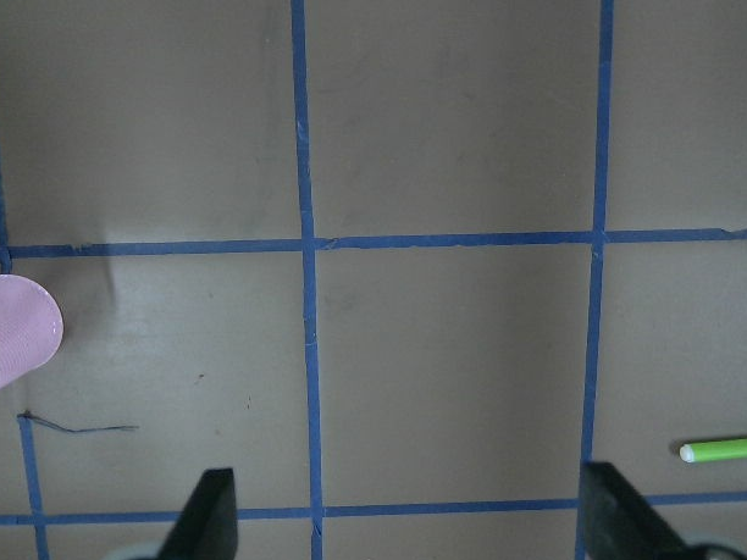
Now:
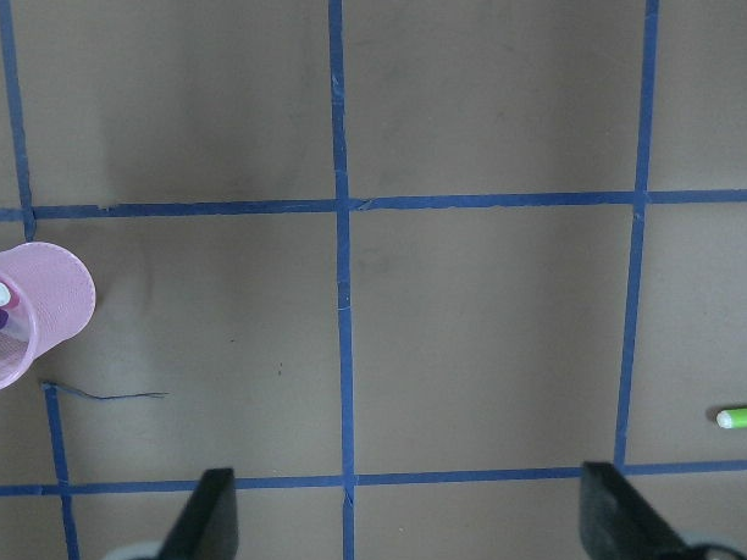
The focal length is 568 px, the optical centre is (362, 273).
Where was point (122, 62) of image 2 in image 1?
[95, 109]
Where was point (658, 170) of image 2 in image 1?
[615, 210]
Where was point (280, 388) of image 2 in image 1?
[248, 422]
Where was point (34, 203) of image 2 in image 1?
[10, 243]
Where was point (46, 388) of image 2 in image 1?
[21, 420]
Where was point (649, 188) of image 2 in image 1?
[607, 228]
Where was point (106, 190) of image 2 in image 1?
[80, 231]
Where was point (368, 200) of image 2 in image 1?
[332, 240]
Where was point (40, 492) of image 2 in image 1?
[14, 522]
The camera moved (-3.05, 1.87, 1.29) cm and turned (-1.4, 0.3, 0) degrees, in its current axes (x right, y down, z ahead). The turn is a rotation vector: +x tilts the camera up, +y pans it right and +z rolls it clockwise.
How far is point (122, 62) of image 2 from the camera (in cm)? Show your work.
Match in image 1: (95, 109)
Lens distortion: small
With the camera's turn undone = (95, 109) rotated by (1.4, -0.3, 0) degrees = (89, 93)
Disparity in x = 89 - 122 = -33 px
Pixels from centre = 89 - 362 = -273 px
Depth = (focal length * move right - pixels from centre * move ahead) / disparity = (568 * (-3.05) - (-273) * 1.29) / (-33) = (-1732.4 - (-352.17)) / (-33) = -1380.23 / (-33) = 41.8 cm
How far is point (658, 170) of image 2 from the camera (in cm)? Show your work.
Match in image 1: (615, 210)
Lens distortion: small
With the camera's turn undone = (615, 210) rotated by (1.4, -0.3, 0) degrees = (612, 196)
Disparity in x = 612 - 658 = -46 px
Pixels from centre = 612 - 362 = 250 px
Depth = (focal length * move right - pixels from centre * move ahead) / disparity = (568 * (-3.05) - 250 * 1.29) / (-46) = (-1732.4 - 322.5) / (-46) = -2054.9 / (-46) = 44.7 cm
